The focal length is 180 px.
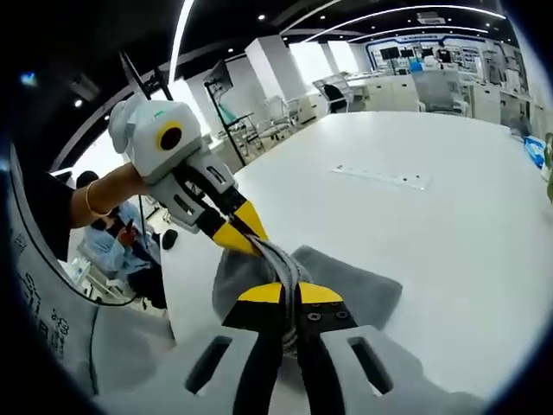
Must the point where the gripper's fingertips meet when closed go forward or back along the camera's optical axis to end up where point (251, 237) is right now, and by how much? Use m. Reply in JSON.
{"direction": "forward", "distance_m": 0.045}

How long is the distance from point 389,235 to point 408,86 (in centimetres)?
244.0

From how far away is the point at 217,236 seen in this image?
160 millimetres

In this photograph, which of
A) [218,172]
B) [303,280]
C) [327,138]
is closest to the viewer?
[303,280]

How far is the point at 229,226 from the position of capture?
0.167 meters

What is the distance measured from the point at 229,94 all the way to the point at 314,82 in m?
2.950

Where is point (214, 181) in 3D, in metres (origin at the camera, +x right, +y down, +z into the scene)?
(-0.074, -0.022, 0.181)

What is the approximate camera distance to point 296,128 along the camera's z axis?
375.4 centimetres

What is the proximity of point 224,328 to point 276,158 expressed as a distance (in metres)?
0.754

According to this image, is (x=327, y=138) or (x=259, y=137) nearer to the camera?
(x=327, y=138)

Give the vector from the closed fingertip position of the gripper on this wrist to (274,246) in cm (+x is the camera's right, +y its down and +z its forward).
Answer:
(-2.1, -1.7, 2.9)

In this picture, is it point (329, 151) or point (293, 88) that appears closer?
point (329, 151)

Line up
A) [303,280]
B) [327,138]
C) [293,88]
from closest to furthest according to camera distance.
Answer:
[303,280] → [327,138] → [293,88]

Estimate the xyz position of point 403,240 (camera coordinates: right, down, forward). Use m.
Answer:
(0.194, 0.063, 0.248)

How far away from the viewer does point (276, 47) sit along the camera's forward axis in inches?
132.34

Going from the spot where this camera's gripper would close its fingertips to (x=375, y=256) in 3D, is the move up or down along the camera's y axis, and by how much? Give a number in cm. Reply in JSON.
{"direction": "down", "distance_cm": 2.9}

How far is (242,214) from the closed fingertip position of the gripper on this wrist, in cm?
8.5

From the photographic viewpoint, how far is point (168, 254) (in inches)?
20.26

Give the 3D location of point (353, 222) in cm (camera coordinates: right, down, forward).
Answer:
(13.0, 3.8, 32.9)

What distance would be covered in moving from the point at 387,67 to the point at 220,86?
5.164 metres

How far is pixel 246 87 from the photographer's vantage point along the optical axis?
4.203 m

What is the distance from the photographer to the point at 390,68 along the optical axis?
3.622m

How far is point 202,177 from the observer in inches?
7.11

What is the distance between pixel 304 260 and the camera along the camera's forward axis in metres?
0.290

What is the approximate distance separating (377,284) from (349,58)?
7.298m

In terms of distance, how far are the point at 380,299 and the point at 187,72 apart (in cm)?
552.6

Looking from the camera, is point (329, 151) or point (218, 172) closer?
point (218, 172)
